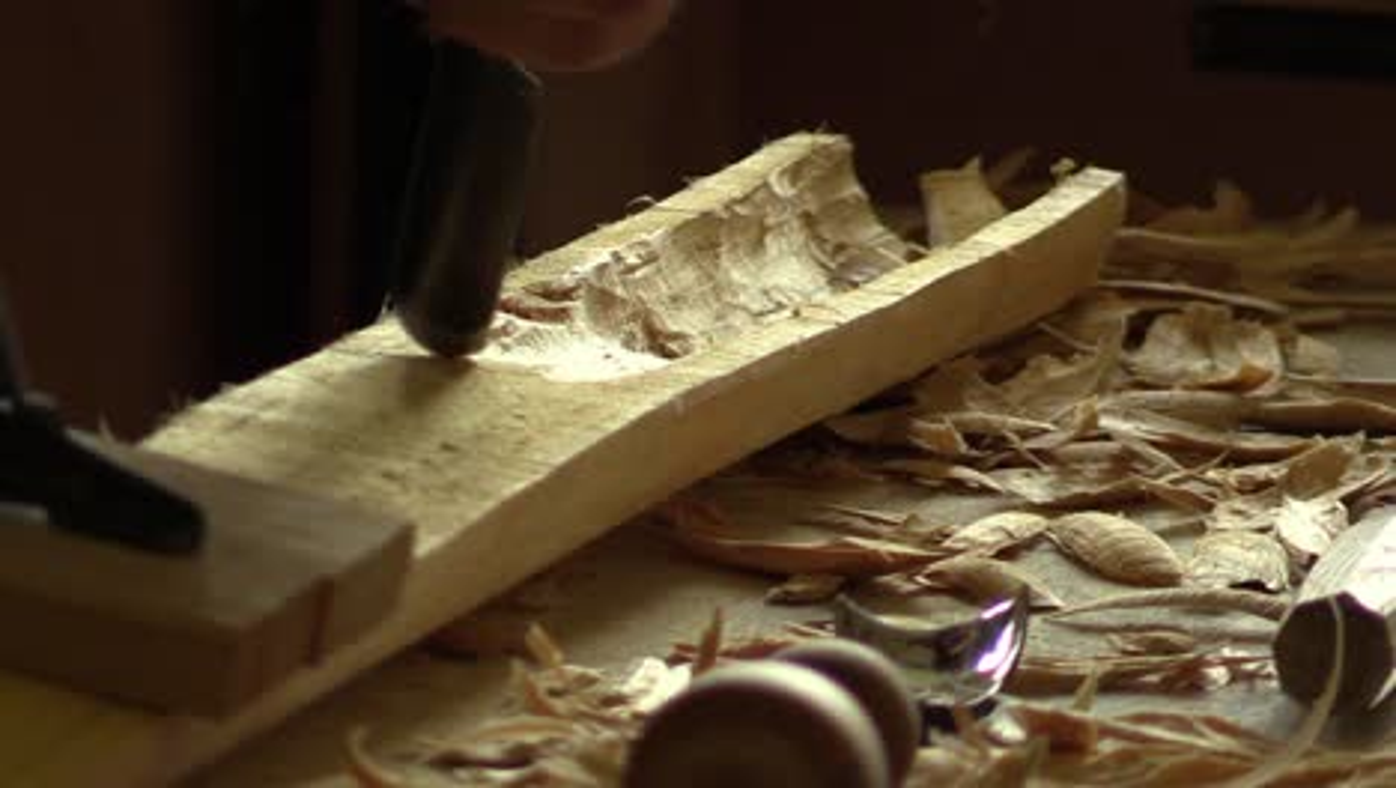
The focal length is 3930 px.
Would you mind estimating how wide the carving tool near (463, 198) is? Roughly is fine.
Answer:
1 inch.
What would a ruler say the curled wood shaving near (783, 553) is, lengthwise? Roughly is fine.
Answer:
3 inches.
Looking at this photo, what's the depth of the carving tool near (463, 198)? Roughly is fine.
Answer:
38 inches.
